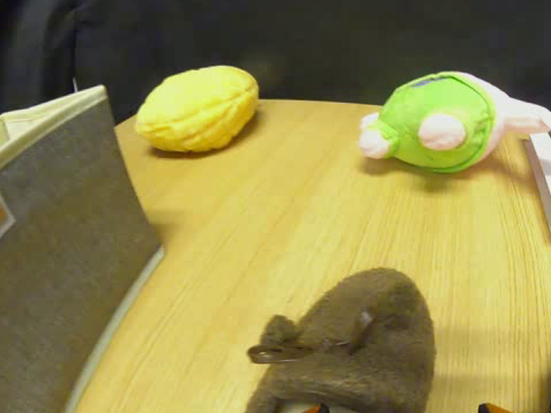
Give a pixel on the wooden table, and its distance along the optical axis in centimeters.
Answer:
(467, 290), 24.4 centimeters

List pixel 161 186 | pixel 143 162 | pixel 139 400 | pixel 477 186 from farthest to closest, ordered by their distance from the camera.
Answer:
1. pixel 143 162
2. pixel 161 186
3. pixel 477 186
4. pixel 139 400

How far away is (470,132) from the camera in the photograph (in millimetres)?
300

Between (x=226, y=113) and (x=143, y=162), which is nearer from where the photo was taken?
(x=226, y=113)

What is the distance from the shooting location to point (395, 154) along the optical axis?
368 mm

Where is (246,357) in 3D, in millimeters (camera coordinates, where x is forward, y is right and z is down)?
(238, -25, 113)

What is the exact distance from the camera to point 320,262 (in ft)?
0.990

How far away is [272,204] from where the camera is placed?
383 mm

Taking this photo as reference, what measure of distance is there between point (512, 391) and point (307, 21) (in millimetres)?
679

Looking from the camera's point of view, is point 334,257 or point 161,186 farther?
point 161,186

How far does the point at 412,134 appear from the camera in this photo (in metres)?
0.327

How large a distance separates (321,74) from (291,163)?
303 mm

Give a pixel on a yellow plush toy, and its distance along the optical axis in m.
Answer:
[198, 107], 0.447 m

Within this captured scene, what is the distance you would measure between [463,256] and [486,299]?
0.051 metres

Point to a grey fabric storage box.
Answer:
(15,290)

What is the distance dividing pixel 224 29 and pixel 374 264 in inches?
25.21

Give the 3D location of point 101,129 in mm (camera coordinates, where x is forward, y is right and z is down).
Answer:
(241, -126, -63)

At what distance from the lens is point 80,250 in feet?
0.780

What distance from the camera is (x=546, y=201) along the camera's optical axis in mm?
287

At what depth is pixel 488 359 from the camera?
192 millimetres
